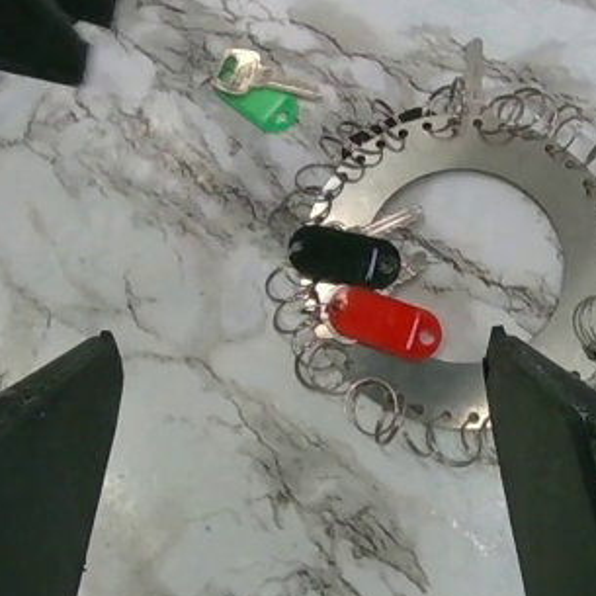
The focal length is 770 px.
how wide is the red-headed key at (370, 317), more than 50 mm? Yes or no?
No
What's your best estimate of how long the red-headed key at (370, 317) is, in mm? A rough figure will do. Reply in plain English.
I make the red-headed key at (370, 317) about 49 mm.
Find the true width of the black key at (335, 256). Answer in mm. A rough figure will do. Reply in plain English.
Something like 22 mm.
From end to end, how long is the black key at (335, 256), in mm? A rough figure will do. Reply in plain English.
That's around 47 mm.
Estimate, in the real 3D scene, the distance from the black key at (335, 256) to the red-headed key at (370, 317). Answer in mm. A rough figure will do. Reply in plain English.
Close to 30 mm.
